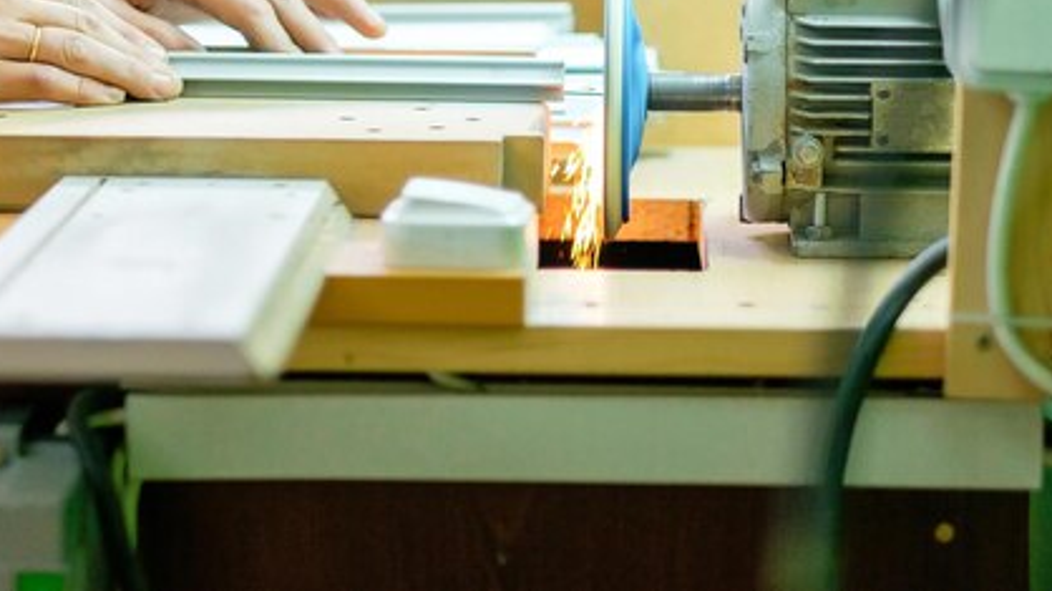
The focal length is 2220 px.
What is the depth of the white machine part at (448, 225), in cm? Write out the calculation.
Endpoints: (379, 223), (536, 228)
True size ≈ 8.1 cm
Size in the image = √((536 − 379)² + (228 − 223)²) = 157 px
Depth = focal length × true size ÷ size in the image = 2220 × 8.1 ÷ 157 = 114.5 cm
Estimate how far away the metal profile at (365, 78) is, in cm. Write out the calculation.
Endpoints: (175, 73), (563, 80)
True size ≈ 25.4 cm
Size in the image = √((563 − 175)² + (80 − 73)²) = 388 px
Depth = focal length × true size ÷ size in the image = 2220 × 25.4 ÷ 388 = 145.3 cm
